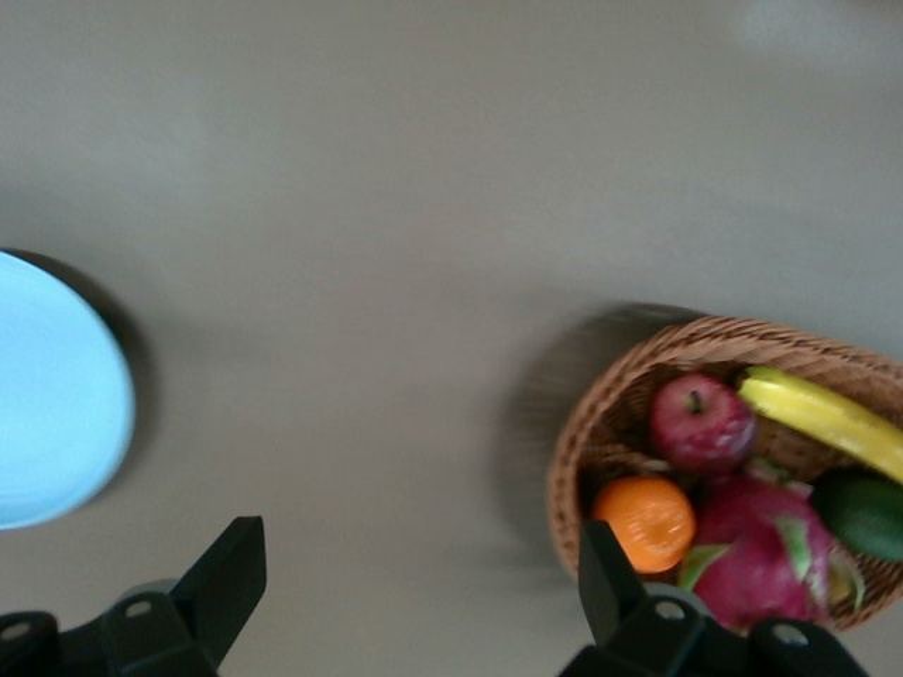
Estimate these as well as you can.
Which way along the image's horizontal axis does the blue plate at <67, 394> need to go to meet the banana? Reply with left or right. Answer in JSON.
=> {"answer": "right"}
gripper goes 40 cm forward, fingertips past the apple? Answer in JSON.
=> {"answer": true}
Determine whether a 50 cm forward translation of the gripper leaves the fingertips short of the point level with the blue plate at <67, 394>. Answer in JSON.
=> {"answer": false}
is the apple left or right of the blue plate at <67, 394> in this picture? Answer in JSON.
=> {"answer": "right"}
Moving the gripper 40 cm ahead, are its fingertips carried past the banana? Answer in JSON.
=> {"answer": true}
